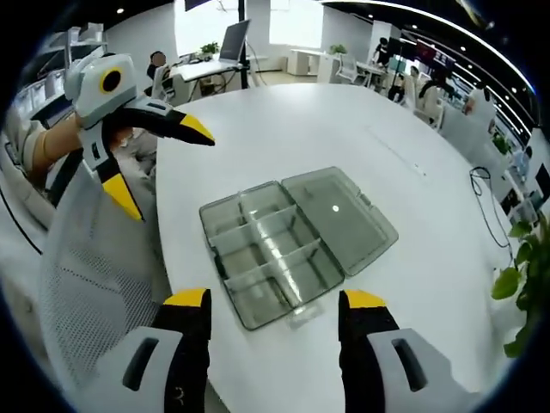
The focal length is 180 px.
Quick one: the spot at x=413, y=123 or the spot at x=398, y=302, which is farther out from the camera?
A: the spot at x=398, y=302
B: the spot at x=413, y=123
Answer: B: the spot at x=413, y=123
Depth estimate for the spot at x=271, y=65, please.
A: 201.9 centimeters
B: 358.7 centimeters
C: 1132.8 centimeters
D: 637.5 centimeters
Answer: B: 358.7 centimeters
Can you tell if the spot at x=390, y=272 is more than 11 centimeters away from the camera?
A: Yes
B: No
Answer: A: Yes
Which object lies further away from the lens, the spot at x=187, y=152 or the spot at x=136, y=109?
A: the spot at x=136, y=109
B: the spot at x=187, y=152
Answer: B: the spot at x=187, y=152
